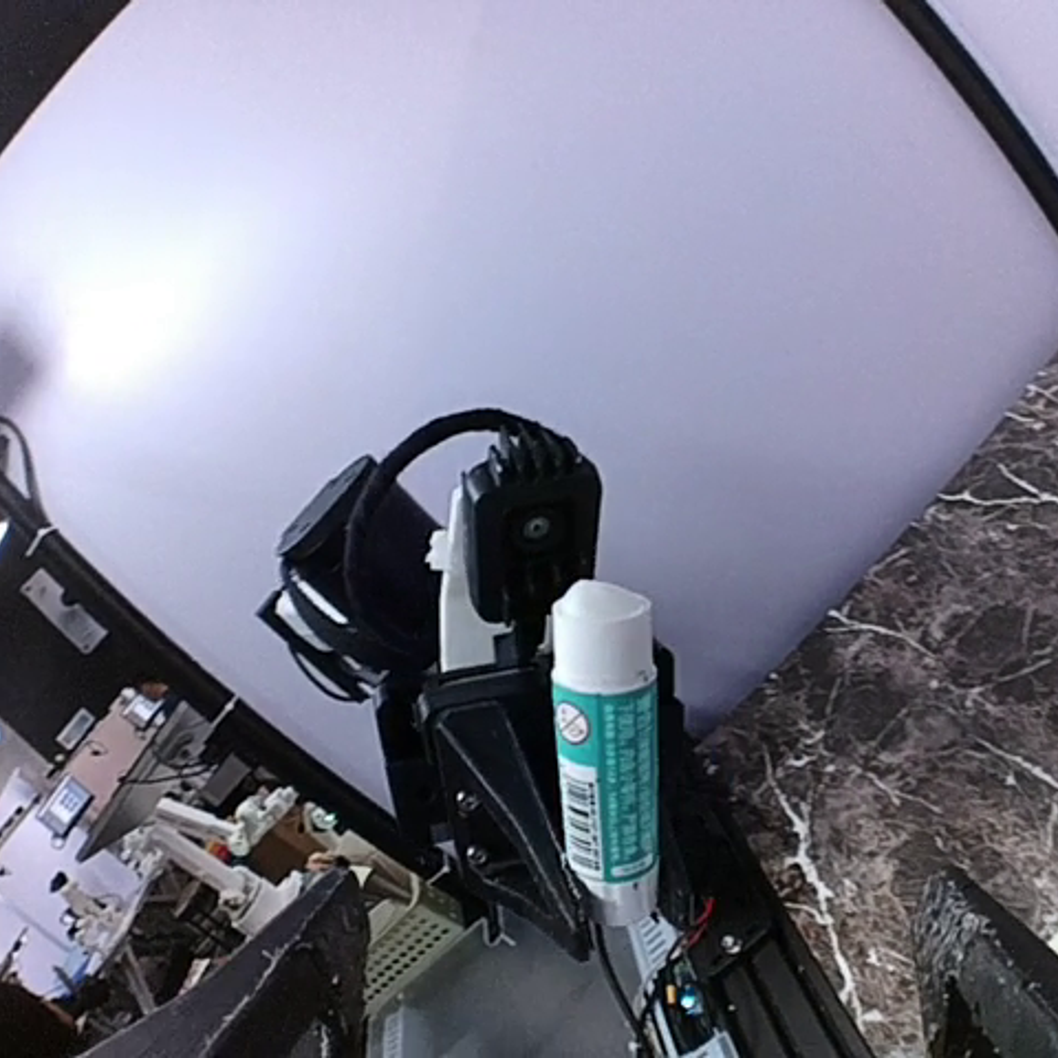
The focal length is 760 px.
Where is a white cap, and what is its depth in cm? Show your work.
Pixel: (602, 622)
Endpoints: (600, 582), (604, 692)
Apparent size = sqrt((604 - 600)^2 + (692 - 582)^2) = 110 px
True size ≈ 2.4 cm
Depth = focal length * true size / apparent size = 760 * 2.4 / 110 = 16.6 cm
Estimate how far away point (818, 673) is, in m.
0.667
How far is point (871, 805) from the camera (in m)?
0.504
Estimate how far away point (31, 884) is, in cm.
247.9
